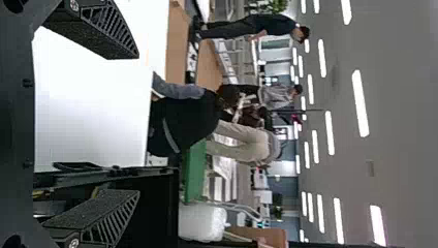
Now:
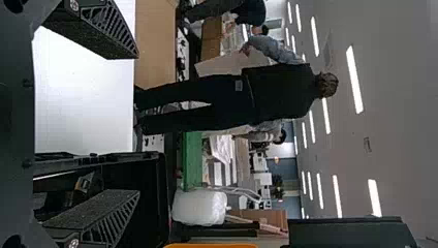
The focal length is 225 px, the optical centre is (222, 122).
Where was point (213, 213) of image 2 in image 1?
[211, 229]
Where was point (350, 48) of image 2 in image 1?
[357, 71]
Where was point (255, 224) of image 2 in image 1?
[254, 244]
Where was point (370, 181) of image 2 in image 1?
[373, 207]
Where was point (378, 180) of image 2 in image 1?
[382, 206]
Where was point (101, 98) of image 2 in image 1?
[121, 111]
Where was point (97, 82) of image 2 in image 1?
[119, 95]
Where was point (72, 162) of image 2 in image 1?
[100, 175]
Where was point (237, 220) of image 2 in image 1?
[235, 238]
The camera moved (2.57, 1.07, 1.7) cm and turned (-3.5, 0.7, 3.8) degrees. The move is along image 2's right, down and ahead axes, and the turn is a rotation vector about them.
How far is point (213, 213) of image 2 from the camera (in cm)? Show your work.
In image 1: (211, 229)
Lens distortion: small
Without the rotation = (211, 229) rotated by (3.5, -0.7, -3.8) degrees = (215, 213)
Disparity in x = 215 - 213 = 2 px, too small to triangulate
Estimated depth ≈ 221.4 cm
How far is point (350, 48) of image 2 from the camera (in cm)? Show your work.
In image 1: (357, 71)
Lens distortion: small
Without the rotation = (357, 71) rotated by (3.5, -0.7, -3.8) degrees = (351, 48)
Disparity in x = 351 - 350 = 1 px, too small to triangulate
Estimated depth ≈ 406.7 cm
